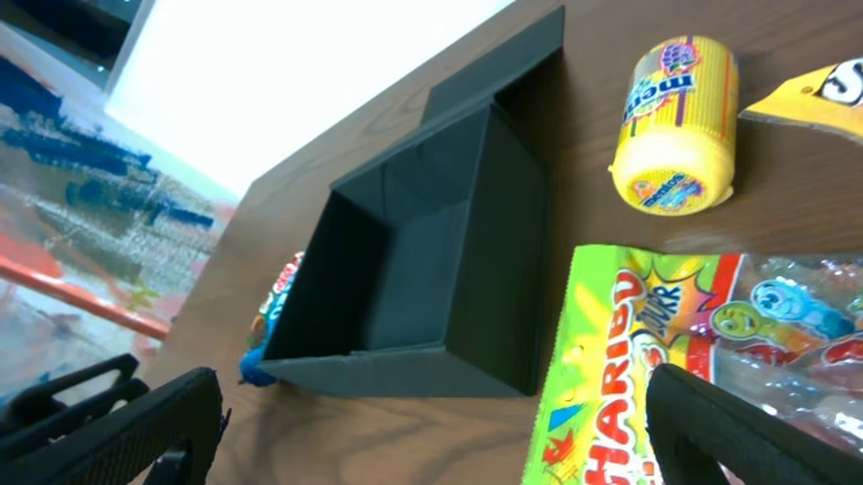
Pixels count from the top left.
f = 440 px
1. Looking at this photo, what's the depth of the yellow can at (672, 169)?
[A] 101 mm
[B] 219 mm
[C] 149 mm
B
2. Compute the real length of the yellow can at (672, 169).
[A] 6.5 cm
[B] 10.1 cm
B
